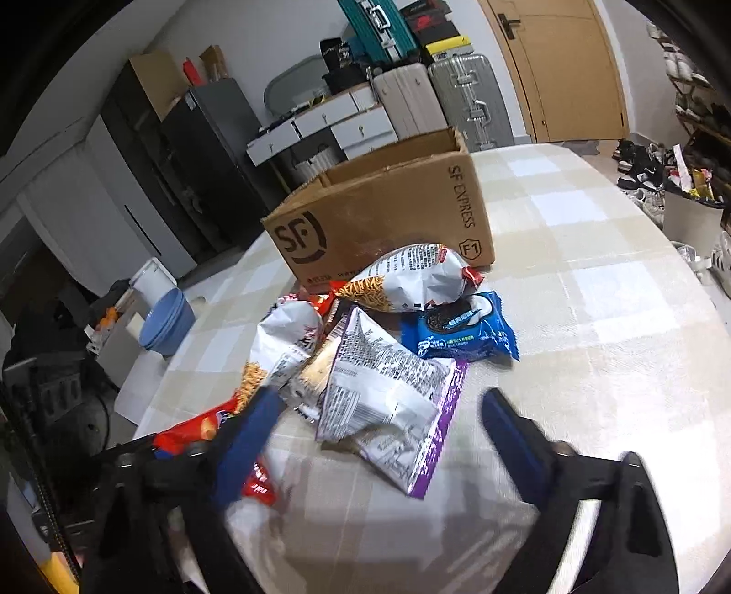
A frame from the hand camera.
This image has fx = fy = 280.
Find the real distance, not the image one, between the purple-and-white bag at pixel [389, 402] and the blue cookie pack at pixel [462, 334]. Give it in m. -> 0.063
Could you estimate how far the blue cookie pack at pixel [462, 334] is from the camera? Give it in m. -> 0.165
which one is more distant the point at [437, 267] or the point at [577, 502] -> point at [437, 267]
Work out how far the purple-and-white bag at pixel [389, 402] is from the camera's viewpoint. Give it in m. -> 0.137
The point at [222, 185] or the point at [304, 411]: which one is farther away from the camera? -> point at [222, 185]
